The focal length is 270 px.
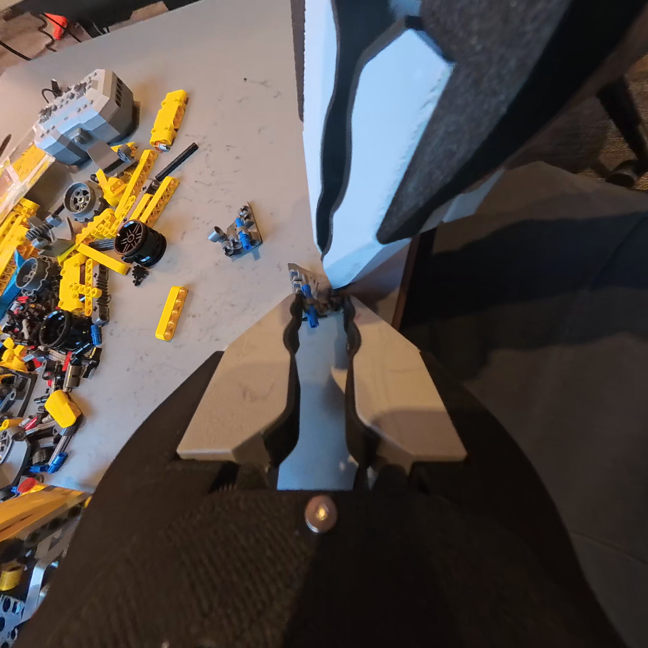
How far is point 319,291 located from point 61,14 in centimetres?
62.6

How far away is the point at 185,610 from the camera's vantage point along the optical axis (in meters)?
0.04

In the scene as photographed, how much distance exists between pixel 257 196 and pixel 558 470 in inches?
10.49

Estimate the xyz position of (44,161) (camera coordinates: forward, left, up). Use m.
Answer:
(0.324, 0.334, 0.193)

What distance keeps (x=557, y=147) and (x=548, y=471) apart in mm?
1018

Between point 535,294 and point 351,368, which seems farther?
point 535,294

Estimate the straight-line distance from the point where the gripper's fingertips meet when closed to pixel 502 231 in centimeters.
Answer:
16.4

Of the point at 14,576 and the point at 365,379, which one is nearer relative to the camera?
the point at 365,379

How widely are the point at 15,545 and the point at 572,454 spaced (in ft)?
0.97

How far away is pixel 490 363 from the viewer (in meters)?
0.20

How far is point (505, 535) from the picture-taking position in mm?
50

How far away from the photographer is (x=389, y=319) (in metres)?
0.14

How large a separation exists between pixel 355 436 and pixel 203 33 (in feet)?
1.37

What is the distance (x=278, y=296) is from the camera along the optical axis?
172mm

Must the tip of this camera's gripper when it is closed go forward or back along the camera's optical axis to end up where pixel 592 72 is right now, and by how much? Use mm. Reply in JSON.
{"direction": "back", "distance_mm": 114}

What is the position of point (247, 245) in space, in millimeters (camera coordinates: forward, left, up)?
(173, 49, 50)

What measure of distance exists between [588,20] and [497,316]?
196mm

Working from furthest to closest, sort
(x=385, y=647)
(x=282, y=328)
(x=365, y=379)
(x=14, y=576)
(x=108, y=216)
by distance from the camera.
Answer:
1. (x=108, y=216)
2. (x=14, y=576)
3. (x=282, y=328)
4. (x=365, y=379)
5. (x=385, y=647)

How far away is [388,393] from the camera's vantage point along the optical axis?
7.9 cm

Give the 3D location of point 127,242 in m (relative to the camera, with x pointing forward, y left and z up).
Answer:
(0.207, 0.149, 0.062)

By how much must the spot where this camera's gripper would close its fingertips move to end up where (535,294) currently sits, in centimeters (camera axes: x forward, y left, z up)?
(4.1, -15.1, 0.6)

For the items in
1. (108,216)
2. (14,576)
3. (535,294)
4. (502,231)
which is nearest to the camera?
(14,576)

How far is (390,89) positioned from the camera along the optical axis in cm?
5.7

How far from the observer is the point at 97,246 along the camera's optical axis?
9.58 inches

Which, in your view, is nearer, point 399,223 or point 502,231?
point 399,223

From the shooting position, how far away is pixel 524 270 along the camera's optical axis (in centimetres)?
20.0

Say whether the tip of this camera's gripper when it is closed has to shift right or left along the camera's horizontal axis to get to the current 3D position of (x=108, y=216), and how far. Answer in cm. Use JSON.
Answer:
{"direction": "left", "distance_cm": 19.2}
